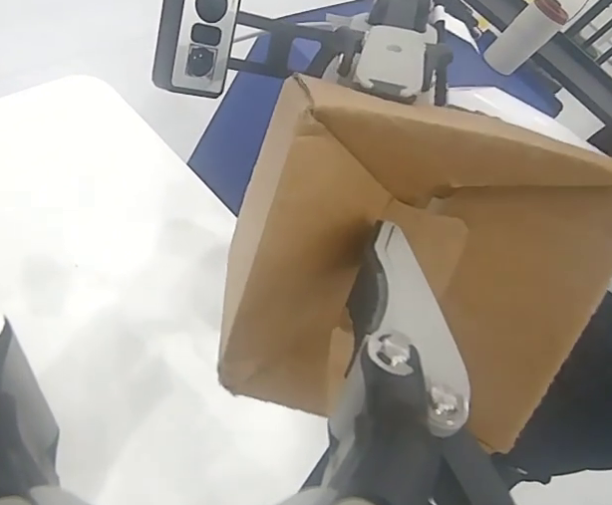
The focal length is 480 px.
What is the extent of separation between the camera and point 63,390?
16.98 inches

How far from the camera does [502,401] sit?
0.189 metres

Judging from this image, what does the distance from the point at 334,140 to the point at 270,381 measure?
0.088m

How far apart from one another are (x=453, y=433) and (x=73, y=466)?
0.426 m

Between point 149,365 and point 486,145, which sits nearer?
point 486,145

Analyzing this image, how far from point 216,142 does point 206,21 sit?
60.8cm

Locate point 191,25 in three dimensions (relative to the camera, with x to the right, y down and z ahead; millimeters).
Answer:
(-56, -116, 231)

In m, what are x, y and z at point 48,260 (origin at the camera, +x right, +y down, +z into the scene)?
(-0.281, 0.011, 0.483)

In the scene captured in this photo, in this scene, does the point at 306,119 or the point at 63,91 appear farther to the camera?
the point at 63,91

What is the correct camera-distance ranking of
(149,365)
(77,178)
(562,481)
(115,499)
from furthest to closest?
(562,481) → (77,178) → (149,365) → (115,499)

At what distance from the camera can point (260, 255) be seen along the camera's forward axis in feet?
0.505

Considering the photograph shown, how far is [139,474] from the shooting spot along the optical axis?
43.6cm

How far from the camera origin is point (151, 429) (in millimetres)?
462

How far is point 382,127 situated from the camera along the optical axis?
143mm

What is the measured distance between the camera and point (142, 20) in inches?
73.92

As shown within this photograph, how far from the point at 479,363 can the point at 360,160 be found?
89mm

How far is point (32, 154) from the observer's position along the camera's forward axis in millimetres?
534
